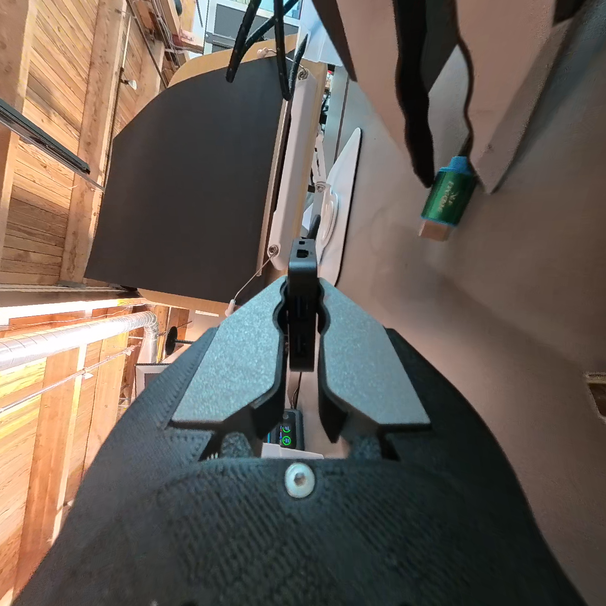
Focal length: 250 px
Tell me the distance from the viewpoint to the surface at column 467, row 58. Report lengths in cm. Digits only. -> 8.5
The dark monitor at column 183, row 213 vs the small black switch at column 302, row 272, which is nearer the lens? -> small black switch
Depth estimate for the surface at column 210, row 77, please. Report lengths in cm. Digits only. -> 32.3
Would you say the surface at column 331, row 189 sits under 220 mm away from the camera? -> no
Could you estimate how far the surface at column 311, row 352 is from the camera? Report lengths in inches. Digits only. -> 4.9
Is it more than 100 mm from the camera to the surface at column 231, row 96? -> yes
